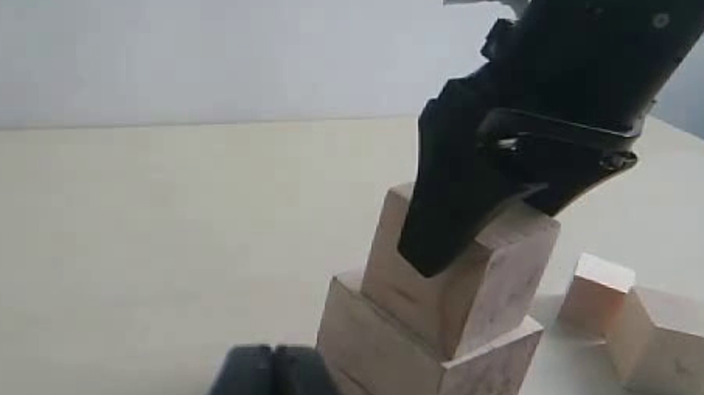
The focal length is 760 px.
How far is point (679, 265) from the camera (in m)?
0.66
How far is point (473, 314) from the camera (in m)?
0.36
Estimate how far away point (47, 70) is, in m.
0.69
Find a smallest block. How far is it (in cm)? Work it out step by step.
Pixel: (602, 285)
Endpoints: (584, 330), (609, 262)
Size in pixels = sqrt((609 - 584)^2 + (330 - 262)^2) = 72 px
Real size ≈ 5.2 cm
Distance from the camera = focal length * real size / size in pixels = 760 * 5.2 / 72 = 54.9 cm
